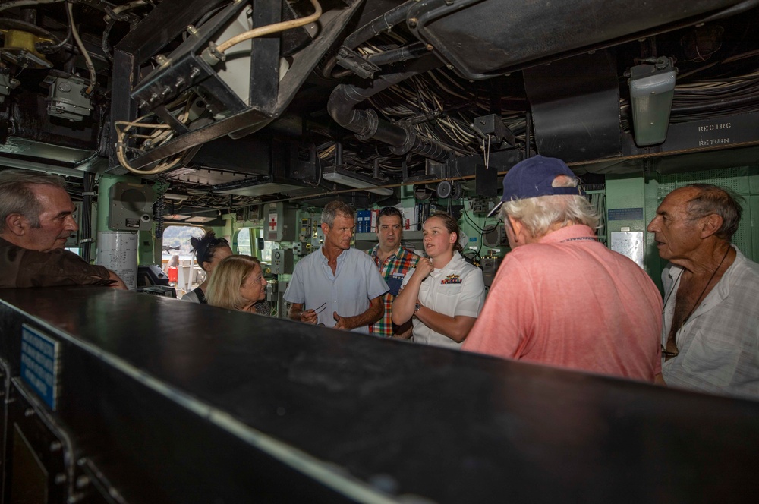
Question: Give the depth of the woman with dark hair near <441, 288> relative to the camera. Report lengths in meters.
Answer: Maybe 1.887 meters.

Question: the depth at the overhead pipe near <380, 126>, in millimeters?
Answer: Roughly 2175 millimeters from the viewpoint.

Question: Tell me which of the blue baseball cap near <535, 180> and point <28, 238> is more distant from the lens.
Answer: Point <28, 238> is farther.

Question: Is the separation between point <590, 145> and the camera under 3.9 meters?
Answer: yes

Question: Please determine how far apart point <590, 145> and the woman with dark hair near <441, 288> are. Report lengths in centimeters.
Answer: 103.1 centimeters or so.

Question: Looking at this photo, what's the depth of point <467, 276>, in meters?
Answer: I'd say 1.848 meters.

